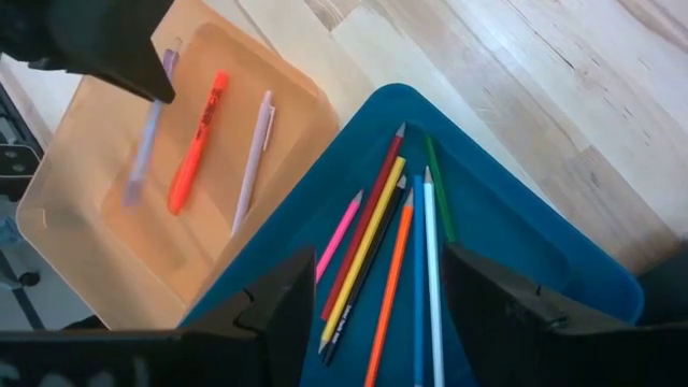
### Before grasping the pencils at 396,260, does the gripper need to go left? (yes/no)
no

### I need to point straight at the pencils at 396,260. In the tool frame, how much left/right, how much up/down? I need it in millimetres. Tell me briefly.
Move 29 millimetres to the right and 85 millimetres down.

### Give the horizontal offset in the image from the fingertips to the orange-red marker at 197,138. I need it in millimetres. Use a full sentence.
The left/right displacement of the orange-red marker at 197,138 relative to the tool tip is 145 millimetres to the left.

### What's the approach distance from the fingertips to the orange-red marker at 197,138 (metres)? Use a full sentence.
The fingertips would draw level with the orange-red marker at 197,138 after a forward move of 0.22 metres.

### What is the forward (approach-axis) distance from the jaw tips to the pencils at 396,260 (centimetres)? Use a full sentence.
In the gripper's forward direction, the gap from the tips to the pencils at 396,260 measures 14 centimetres.

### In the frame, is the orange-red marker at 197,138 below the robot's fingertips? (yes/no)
No.

